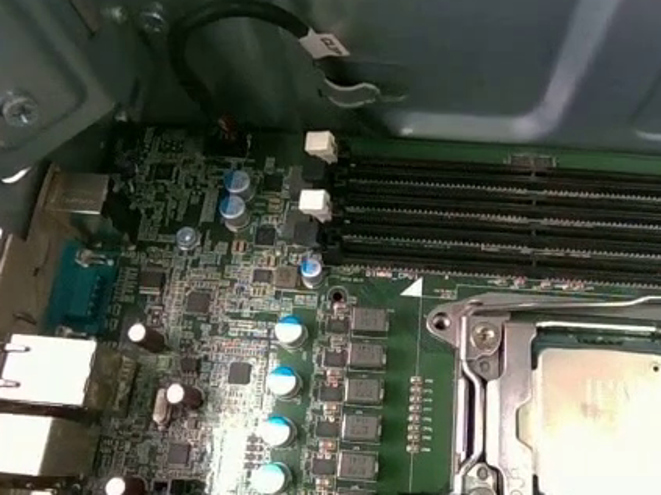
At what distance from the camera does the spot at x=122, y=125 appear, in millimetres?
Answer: 221 mm.
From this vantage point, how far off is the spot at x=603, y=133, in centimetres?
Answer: 19.4 cm.
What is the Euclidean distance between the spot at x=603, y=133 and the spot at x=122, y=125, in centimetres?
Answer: 16.3 cm.
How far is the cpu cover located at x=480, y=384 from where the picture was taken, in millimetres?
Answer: 173 mm.
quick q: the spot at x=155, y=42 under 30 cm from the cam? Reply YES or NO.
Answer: YES.
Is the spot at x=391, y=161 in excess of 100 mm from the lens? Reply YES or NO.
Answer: YES.
